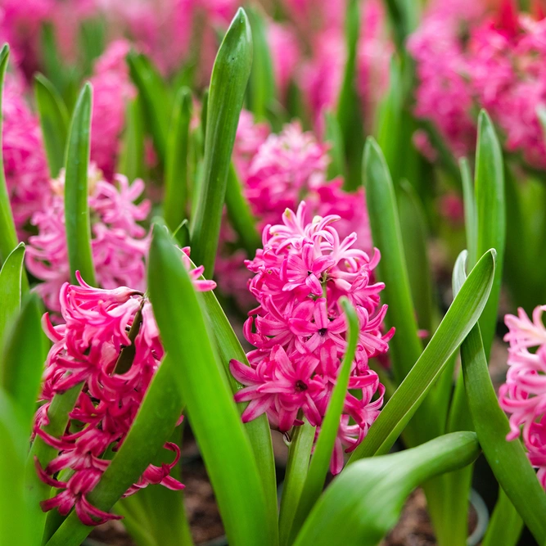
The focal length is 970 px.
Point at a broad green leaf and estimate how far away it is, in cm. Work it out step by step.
Position in the image: (219, 137)
Edges: (205, 274), (241, 9)
Size in the image = √((241 - 205)² + (274 - 9)²) = 267 px
Actual size ≈ 13.8 cm
Depth = focal length × actual size / size in the image = 970 × 13.8 / 267 = 50.1 cm
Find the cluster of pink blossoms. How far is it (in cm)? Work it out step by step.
Position in the image: (311, 330)
Edges: (304, 202), (333, 472)
Size in the image = √((333 - 304)² + (472 - 202)²) = 272 px
Actual size ≈ 12.1 cm
Depth = focal length × actual size / size in the image = 970 × 12.1 / 272 = 43.2 cm
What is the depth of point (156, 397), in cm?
40.4
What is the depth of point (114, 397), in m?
0.417
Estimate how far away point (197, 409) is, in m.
0.395
